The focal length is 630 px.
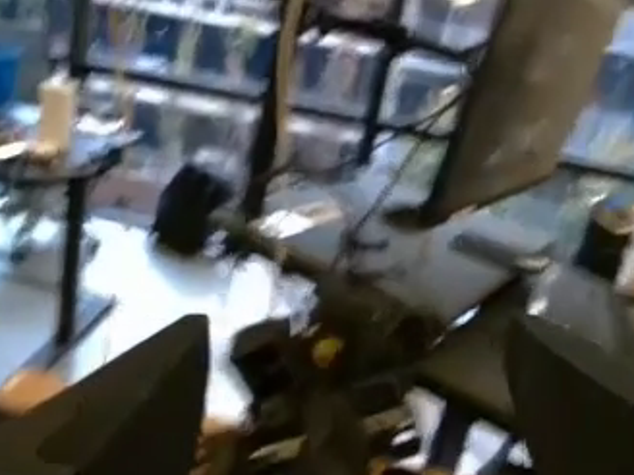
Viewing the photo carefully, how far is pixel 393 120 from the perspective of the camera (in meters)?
3.187

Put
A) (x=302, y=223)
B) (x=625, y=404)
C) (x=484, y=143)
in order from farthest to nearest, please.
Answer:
(x=302, y=223)
(x=484, y=143)
(x=625, y=404)

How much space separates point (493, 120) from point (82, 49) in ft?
8.996

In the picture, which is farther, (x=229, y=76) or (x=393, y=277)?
(x=229, y=76)

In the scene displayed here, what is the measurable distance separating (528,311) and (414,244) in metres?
0.221

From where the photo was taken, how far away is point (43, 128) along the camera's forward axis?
2.059 meters

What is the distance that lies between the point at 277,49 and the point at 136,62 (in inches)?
97.23

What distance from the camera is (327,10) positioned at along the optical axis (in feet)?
3.399

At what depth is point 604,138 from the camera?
129.77 inches

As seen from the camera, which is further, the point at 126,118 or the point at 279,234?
the point at 126,118

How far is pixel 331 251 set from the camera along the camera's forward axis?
100.3 centimetres

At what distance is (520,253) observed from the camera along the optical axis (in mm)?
1182

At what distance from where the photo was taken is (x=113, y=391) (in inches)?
2.97

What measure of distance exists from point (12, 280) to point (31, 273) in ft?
0.336

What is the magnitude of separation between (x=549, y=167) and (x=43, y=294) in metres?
2.262

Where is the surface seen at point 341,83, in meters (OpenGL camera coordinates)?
(0.119, 0.773, -3.145)

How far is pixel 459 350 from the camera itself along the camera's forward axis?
954 mm

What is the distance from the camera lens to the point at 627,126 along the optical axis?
3.270m

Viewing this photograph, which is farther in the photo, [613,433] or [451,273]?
[451,273]

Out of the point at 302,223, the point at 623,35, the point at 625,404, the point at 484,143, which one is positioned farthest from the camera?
the point at 623,35

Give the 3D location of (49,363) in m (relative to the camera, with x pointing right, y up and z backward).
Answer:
(-0.959, -0.453, -2.207)

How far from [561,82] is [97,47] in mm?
2790

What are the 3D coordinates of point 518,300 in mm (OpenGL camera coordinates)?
(357, -111, -1122)
